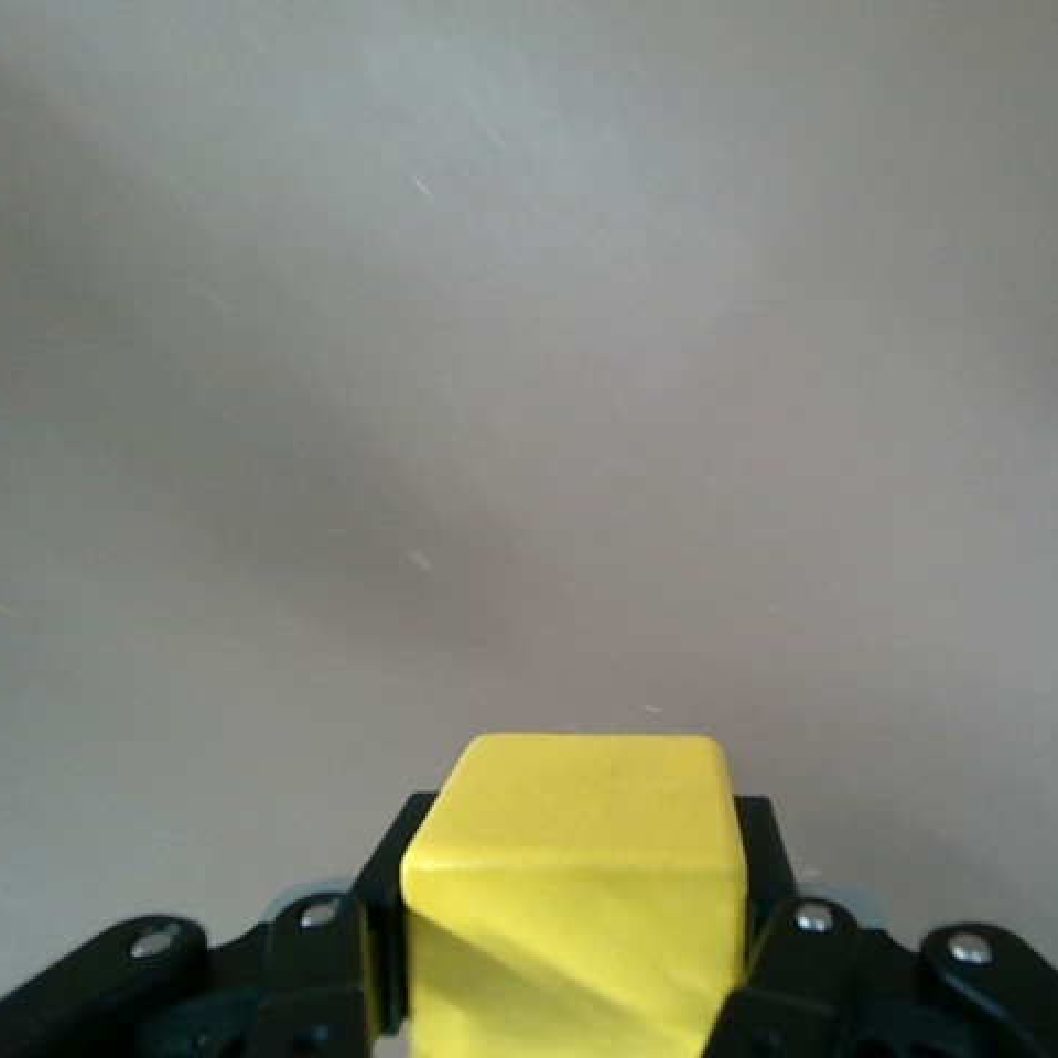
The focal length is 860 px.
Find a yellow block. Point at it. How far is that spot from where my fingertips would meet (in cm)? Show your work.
Where the fingertips would meet: pixel (595, 843), depth ~ 16.4 cm
Yellow block: pixel (574, 876), depth ~ 12.0 cm
Forward = object depth - fingertip depth = 12.0 - 16.4 = -4.4 cm
Right of the fingertips ~ 0.0 cm
Down from the fingertips ~ -1.1 cm
Total distance = sqrt(forward**2 + right**2 + down**2) = sqrt((-4.4)**2 + 0.0**2 + (-1.1)**2) = 4.5 cm
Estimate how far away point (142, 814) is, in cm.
36.8
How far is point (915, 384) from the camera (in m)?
0.307
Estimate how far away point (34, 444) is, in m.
0.353
